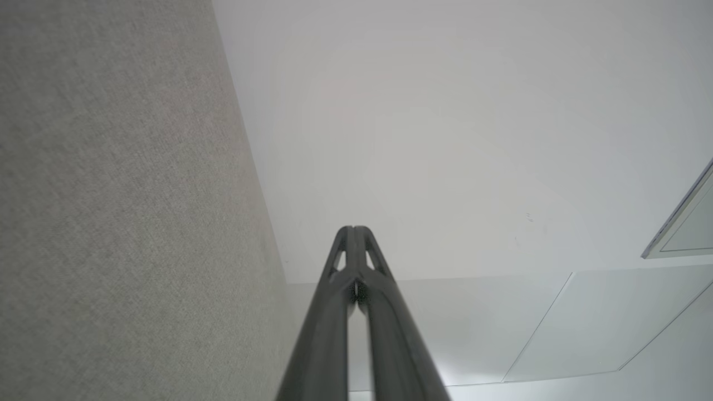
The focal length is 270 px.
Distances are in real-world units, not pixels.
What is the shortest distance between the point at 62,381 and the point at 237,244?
213 millimetres

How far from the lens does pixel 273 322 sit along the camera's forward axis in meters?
0.472

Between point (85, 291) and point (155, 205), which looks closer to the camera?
point (85, 291)

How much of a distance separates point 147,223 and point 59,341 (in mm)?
82

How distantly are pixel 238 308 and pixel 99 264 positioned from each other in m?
0.205

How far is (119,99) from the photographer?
17.4cm

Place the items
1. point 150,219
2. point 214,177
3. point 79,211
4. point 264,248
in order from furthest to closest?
point 264,248 → point 214,177 → point 150,219 → point 79,211

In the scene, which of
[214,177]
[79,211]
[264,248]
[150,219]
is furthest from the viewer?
[264,248]

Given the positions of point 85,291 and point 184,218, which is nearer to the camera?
point 85,291

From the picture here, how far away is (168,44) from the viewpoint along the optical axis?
22.7 centimetres

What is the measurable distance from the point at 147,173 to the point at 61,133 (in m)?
0.061

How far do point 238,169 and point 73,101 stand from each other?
0.215m

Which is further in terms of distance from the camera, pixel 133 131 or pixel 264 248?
pixel 264 248

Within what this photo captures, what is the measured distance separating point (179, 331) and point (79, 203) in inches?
5.31

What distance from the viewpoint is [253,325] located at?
37.9 centimetres

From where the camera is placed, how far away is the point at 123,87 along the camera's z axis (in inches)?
7.00

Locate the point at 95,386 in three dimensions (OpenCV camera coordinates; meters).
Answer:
(-0.152, 0.115, 0.150)

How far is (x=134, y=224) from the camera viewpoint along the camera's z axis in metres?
0.180

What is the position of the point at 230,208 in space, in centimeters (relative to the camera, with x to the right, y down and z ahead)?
(-15.0, 2.0, 32.7)

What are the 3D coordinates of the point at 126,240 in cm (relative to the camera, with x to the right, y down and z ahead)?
(-14.8, 3.2, 17.3)

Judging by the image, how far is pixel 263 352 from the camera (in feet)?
1.379

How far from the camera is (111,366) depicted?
16.0 cm

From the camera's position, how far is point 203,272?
0.855 feet
